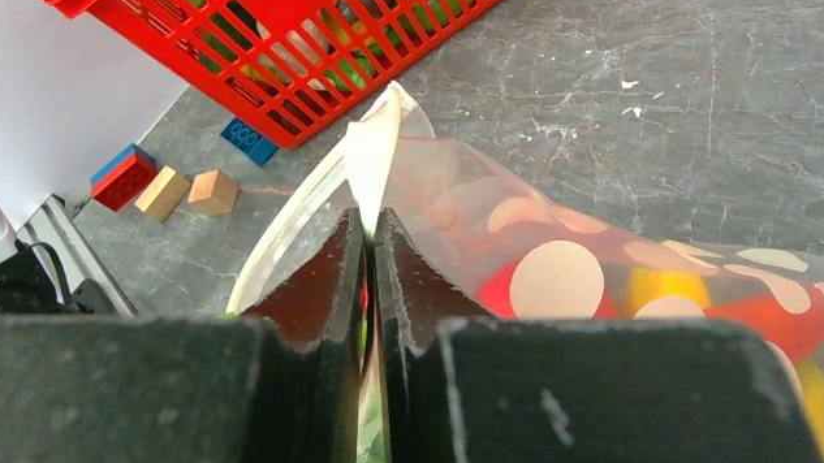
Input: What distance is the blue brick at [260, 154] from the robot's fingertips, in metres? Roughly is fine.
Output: Looks like 0.39 m.
